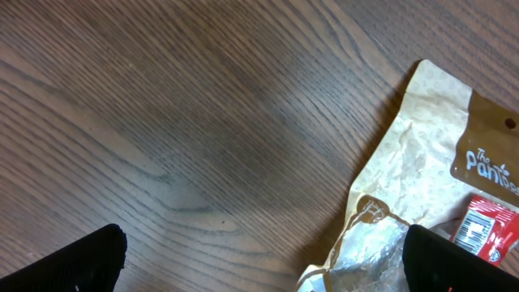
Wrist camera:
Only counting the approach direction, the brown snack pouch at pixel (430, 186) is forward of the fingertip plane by 9.5 centimeters.
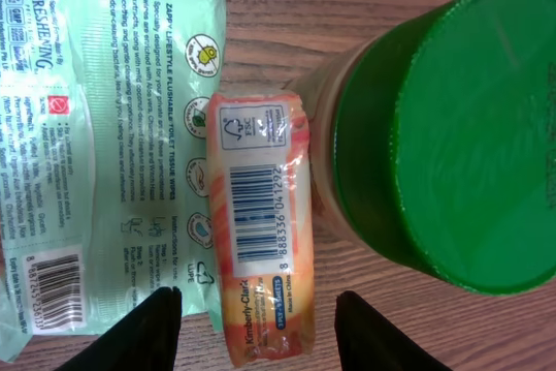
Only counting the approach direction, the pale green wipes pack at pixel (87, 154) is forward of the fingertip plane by 2.3 centimeters.
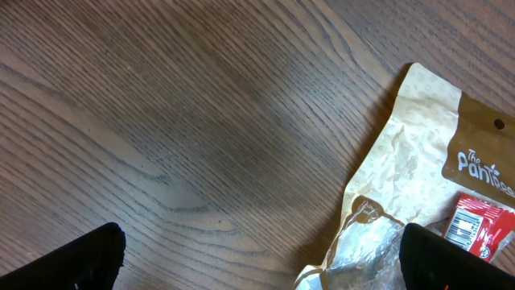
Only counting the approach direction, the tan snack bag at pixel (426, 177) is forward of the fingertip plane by 7.6 centimeters.
